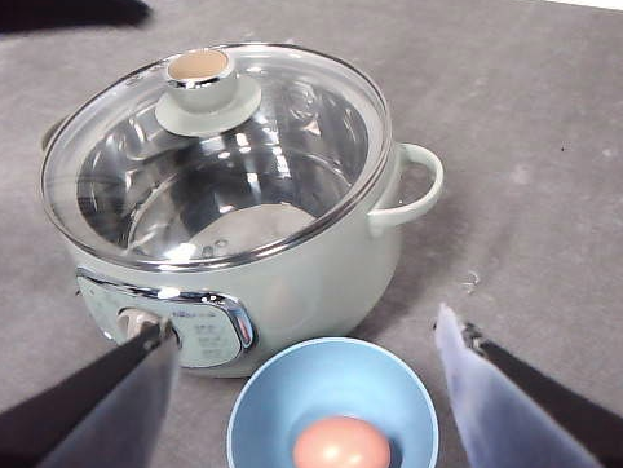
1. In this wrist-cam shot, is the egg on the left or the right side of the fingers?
right
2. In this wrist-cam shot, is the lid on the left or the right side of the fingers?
left
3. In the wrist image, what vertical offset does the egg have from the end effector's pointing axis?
down by 17.7 cm
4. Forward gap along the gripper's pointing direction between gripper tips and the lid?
37.4 cm
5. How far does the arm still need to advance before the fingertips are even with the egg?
15.6 cm
